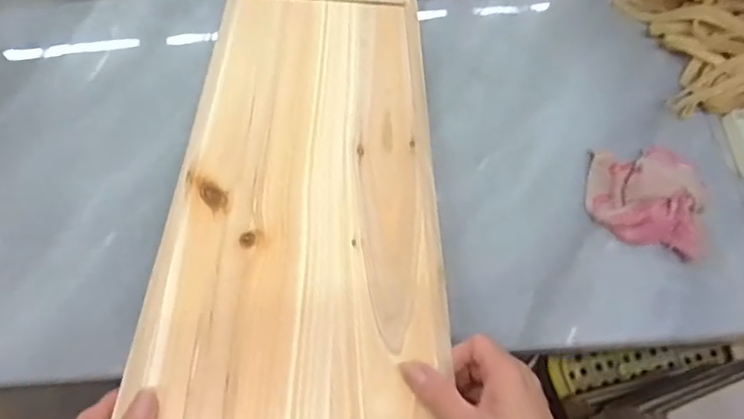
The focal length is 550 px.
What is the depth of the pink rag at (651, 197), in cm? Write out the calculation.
Edges: (585, 203), (704, 203)
True span: about 11.3 cm
Span in the image = 704 - 585 = 119 px
Depth = focal length * true span / span in the image = 550 * 11.3 / 119 = 52.2 cm
